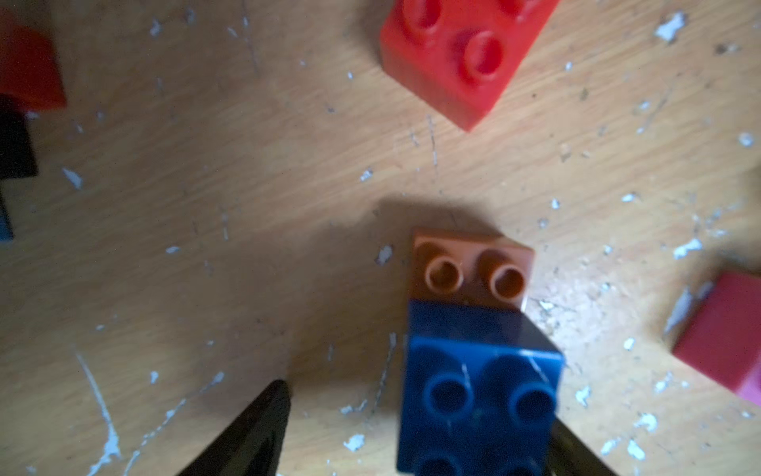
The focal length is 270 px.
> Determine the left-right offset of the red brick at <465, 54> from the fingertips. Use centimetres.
Right by 1.6 centimetres.
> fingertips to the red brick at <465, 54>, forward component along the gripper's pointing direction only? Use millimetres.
6 millimetres.
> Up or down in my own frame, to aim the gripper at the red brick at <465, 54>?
Up.
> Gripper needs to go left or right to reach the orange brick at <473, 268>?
Right.
